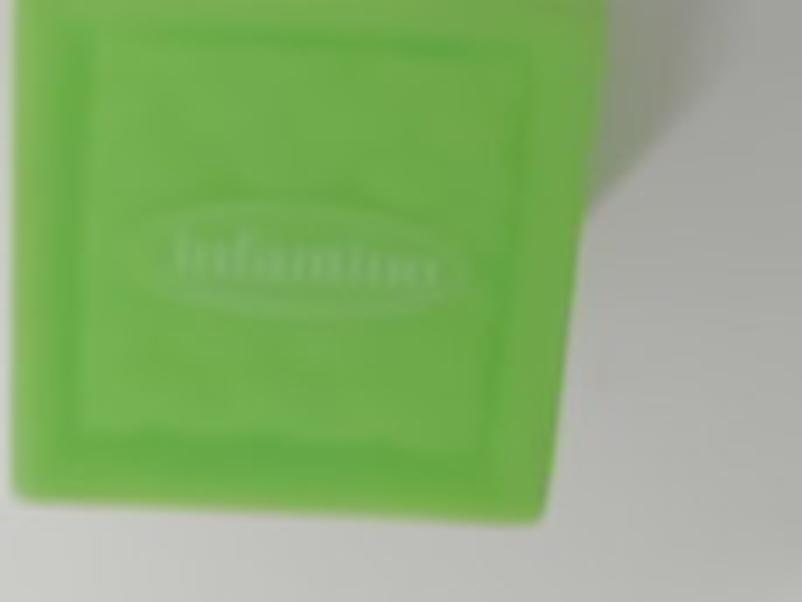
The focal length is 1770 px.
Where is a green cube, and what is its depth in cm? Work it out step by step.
Pixel: (306, 103)
Edges: (20, 181), (583, 208)
Span in the image = √((583 - 20)² + (208 - 181)²) = 564 px
Real span ≈ 5.3 cm
Depth = focal length · real span / span in the image = 1770 · 5.3 / 564 = 16.6 cm
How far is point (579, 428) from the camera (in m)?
0.228
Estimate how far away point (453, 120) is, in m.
0.165
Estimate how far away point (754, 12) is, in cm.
21.2
